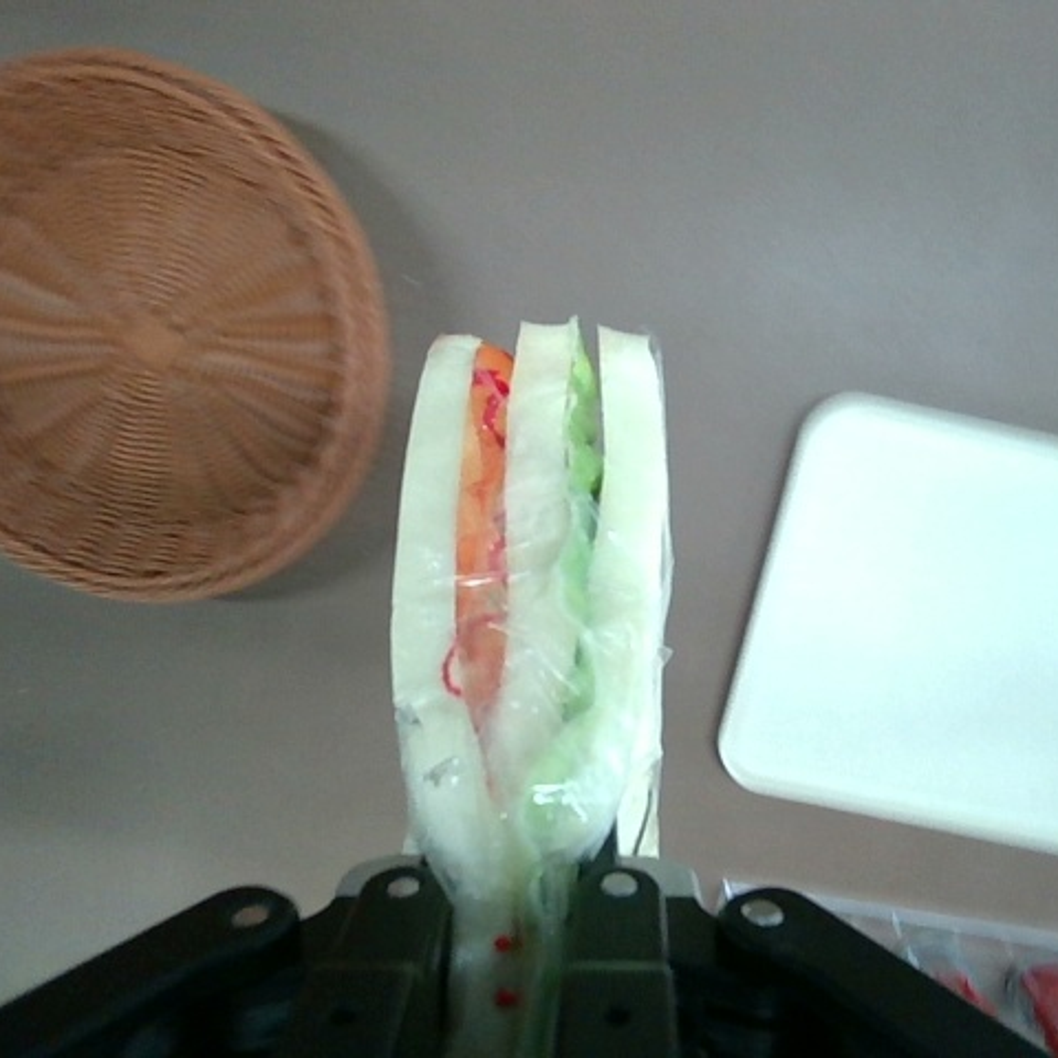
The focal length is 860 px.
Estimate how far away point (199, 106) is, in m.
0.432
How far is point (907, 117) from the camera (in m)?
0.484
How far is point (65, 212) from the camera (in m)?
0.486
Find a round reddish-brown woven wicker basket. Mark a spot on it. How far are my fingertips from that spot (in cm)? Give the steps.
Where the fingertips would meet: pixel (537, 814), depth ≈ 16.3 cm
Round reddish-brown woven wicker basket: pixel (142, 347), depth ≈ 50.2 cm
Ahead = object depth - fingertip depth = 50.2 - 16.3 = 33.9 cm
Right of the fingertips ≈ -25.9 cm
Down from the fingertips ≈ -16.7 cm
Distance = √(ahead² + right² + down²) = √(33.9² + (-25.9)² + (-16.7)²) = 45.8 cm
